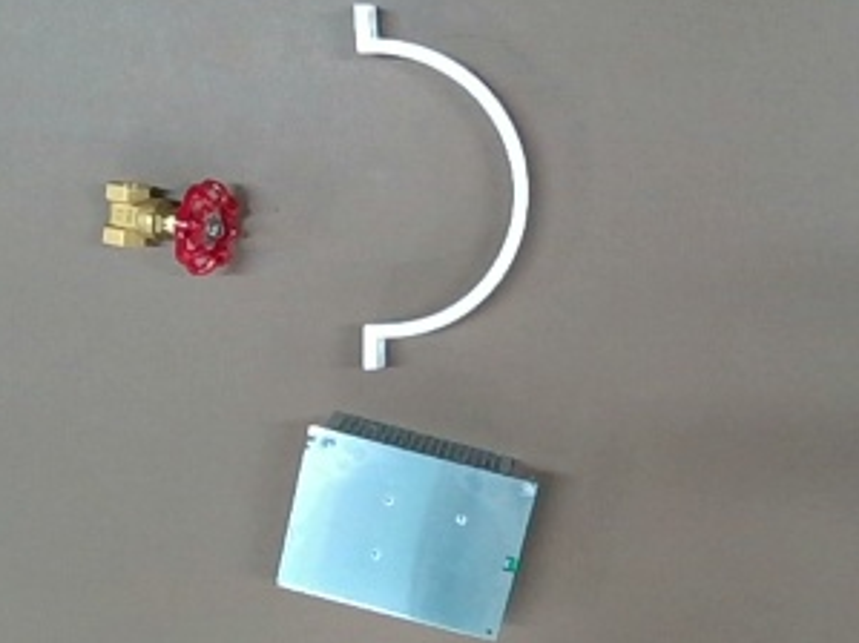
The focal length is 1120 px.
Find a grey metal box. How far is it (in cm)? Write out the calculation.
Location: (412, 521)
Edges: (297, 496), (520, 554)
Size in pixels = sqrt((520 - 297)^2 + (554 - 496)^2) = 230 px
Actual size: about 12.8 cm
Distance from the camera = focal length * actual size / size in pixels = 1120 * 12.8 / 230 = 62.3 cm
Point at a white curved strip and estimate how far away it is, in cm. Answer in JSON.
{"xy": [380, 334], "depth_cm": 61.5}
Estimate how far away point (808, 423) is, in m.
0.635
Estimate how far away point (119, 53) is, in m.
0.619
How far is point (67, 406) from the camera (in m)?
0.659
